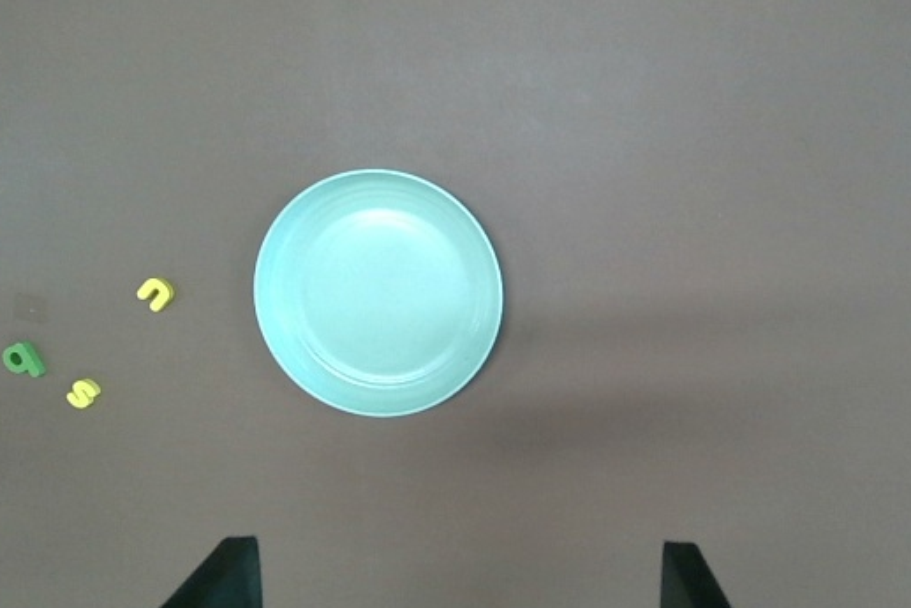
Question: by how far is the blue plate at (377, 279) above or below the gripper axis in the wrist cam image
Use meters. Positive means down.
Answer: -0.038

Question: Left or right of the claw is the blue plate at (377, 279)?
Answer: left

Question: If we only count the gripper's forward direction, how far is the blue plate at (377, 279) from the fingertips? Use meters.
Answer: 0.403

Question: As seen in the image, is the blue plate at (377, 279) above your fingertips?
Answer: yes

